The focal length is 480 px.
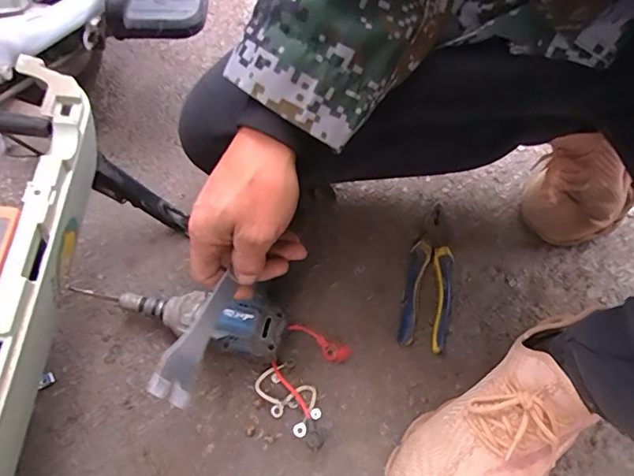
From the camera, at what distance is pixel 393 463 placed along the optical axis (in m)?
0.446

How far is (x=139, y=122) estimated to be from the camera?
2.242 feet

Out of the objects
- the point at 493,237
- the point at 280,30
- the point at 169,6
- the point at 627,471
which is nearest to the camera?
the point at 280,30

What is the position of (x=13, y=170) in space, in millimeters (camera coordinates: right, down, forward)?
(-393, -87, 619)

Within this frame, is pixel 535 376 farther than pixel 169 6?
No

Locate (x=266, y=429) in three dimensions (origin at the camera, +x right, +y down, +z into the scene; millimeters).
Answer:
(-52, 196, 490)

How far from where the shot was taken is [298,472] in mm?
472

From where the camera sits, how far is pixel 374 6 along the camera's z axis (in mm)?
323

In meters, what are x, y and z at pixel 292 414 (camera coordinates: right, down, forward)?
(-0.025, 0.184, 0.497)

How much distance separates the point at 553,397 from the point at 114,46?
74.6 centimetres

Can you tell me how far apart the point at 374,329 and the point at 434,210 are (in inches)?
7.01

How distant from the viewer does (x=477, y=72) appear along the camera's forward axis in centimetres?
35.2

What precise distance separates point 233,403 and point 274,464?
0.074 metres

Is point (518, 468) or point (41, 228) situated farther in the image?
point (518, 468)

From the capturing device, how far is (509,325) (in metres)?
0.552

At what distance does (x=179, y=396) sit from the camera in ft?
1.165

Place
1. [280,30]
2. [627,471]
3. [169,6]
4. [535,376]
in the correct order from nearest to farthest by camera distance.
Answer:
[280,30] → [535,376] → [627,471] → [169,6]

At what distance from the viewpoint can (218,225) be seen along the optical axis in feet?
1.129

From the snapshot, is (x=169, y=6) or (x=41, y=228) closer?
(x=41, y=228)

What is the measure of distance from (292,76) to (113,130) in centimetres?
44.6

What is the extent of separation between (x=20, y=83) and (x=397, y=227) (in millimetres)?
435

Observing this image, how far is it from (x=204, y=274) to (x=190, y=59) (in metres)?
0.492

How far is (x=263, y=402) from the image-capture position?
1.645 feet
